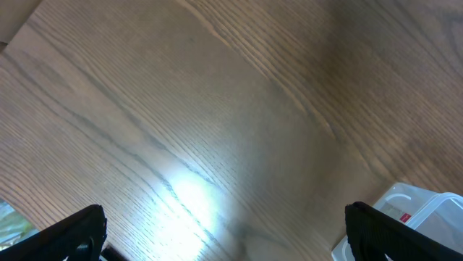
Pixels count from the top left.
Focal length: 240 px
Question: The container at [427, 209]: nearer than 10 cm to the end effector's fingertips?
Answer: nope

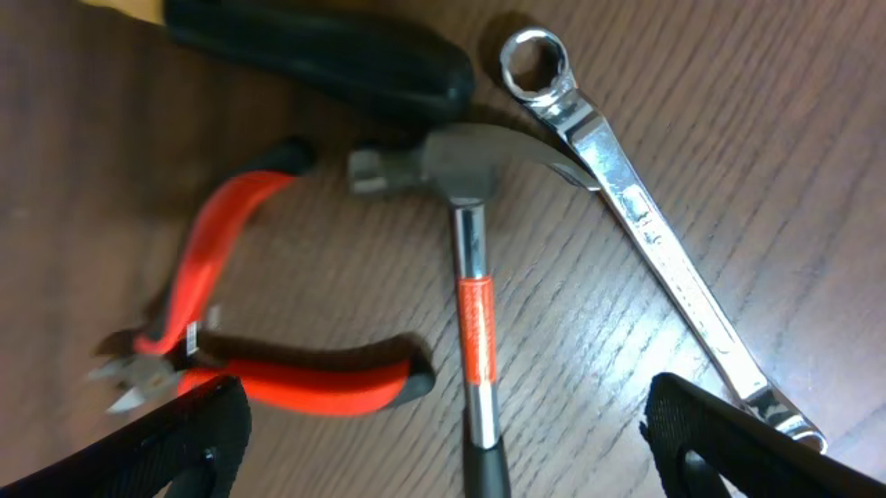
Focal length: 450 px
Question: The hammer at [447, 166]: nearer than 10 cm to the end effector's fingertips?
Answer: yep

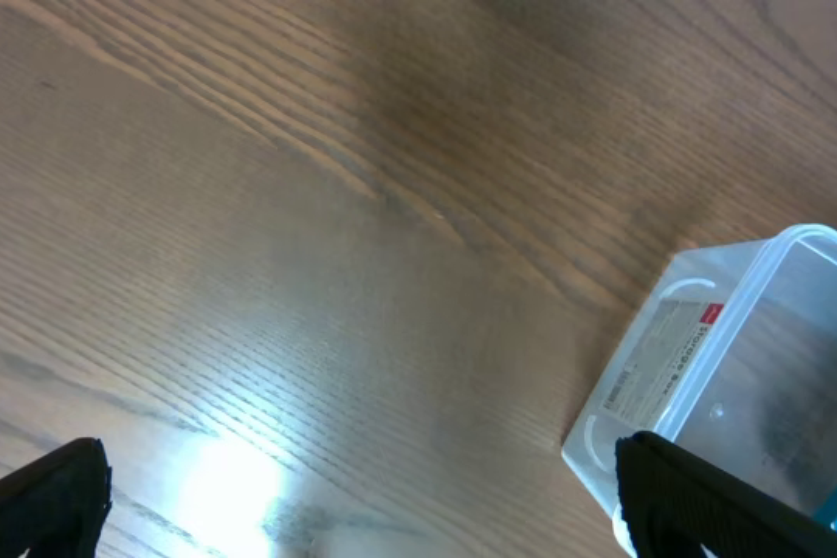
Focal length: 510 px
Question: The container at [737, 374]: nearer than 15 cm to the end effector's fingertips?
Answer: nope

